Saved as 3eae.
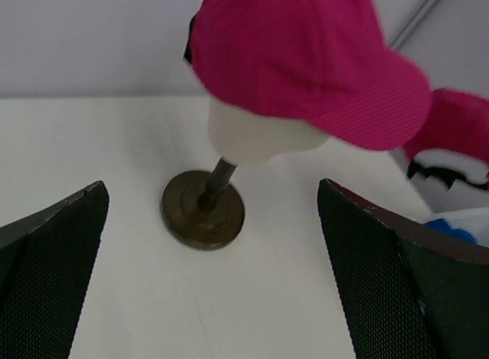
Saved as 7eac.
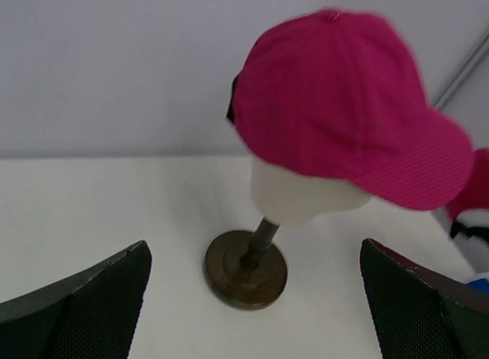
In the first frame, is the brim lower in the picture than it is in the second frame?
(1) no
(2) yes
1
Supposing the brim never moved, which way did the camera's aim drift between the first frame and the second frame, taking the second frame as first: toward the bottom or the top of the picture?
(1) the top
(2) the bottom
2
